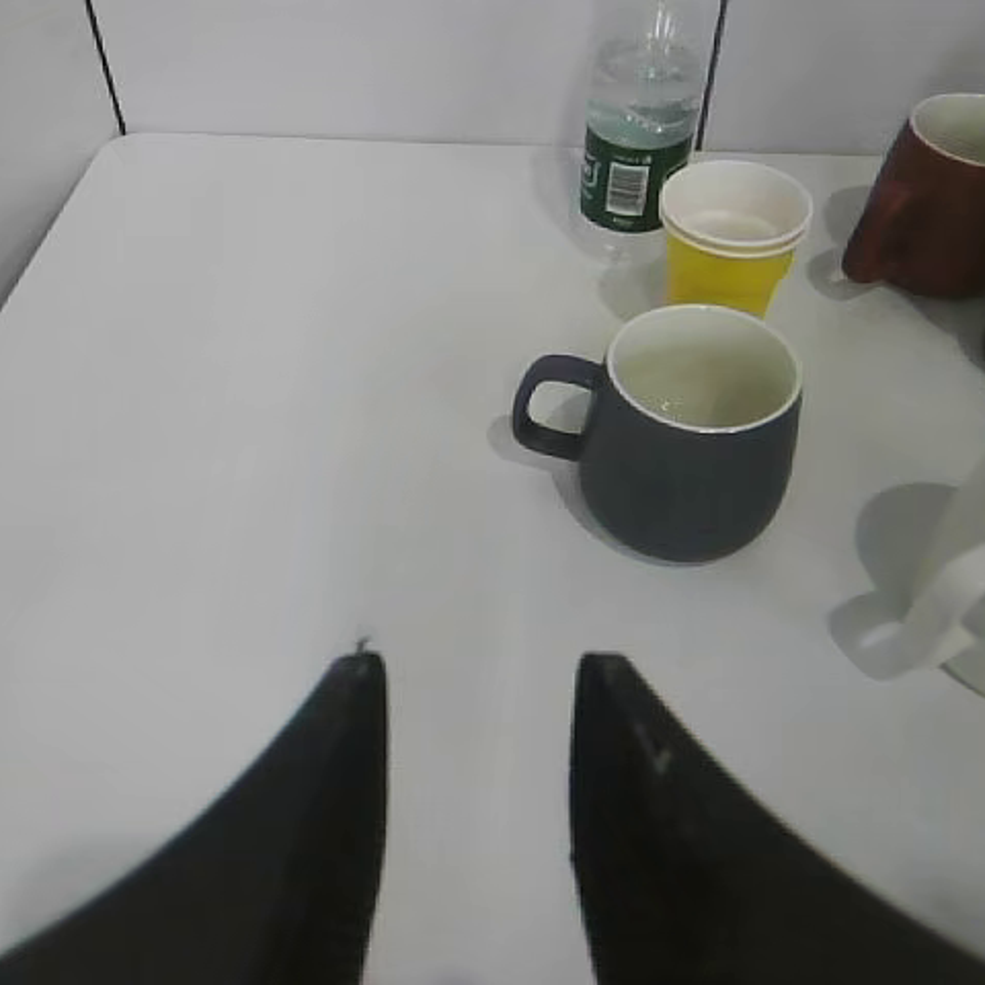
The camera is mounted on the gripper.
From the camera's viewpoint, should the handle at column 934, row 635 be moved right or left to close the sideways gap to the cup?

left

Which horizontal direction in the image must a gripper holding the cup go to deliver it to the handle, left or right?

right

